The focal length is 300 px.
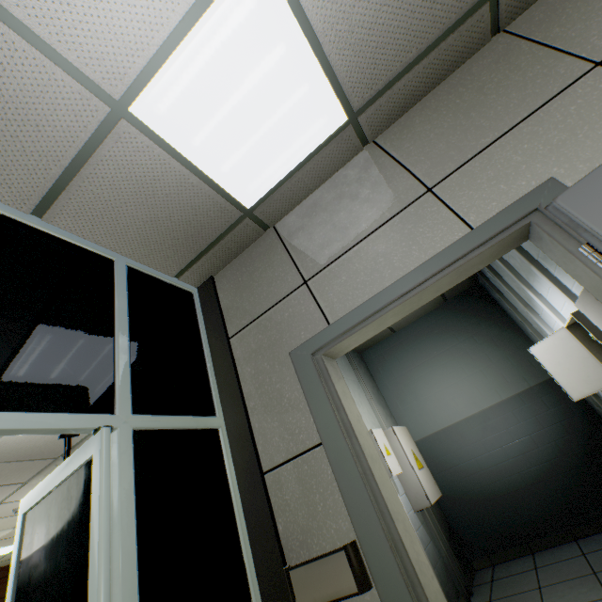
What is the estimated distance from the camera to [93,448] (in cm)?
144

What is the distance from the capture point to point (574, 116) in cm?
156

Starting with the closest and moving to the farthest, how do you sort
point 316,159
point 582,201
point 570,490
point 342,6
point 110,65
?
1. point 582,201
2. point 110,65
3. point 342,6
4. point 316,159
5. point 570,490

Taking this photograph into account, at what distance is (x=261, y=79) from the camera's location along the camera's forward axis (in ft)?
5.58

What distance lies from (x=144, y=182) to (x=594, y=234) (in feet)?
7.86

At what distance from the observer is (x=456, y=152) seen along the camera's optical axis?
1.85m

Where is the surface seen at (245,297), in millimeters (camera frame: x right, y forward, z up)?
(-458, 2463, 27)

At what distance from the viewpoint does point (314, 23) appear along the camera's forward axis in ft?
5.20

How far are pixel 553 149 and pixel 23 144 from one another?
2.75 meters

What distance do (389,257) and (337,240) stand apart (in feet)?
1.41

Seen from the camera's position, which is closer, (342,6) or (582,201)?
(582,201)

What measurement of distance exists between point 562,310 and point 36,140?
13.1 feet

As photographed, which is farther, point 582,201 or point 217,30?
point 217,30

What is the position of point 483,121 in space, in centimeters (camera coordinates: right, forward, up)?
(111, 182, 108)

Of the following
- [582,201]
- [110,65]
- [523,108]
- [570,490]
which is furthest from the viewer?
[570,490]

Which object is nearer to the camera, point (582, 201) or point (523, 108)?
point (582, 201)

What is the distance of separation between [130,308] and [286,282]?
1.10 m

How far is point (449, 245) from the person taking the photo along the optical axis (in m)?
1.70

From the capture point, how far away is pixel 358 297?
74.7 inches

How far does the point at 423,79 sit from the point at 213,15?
1379 mm

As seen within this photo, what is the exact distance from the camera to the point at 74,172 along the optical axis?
1750 mm

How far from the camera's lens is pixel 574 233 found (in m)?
1.37

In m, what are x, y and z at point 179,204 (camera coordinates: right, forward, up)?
(-0.85, 2.11, 0.68)
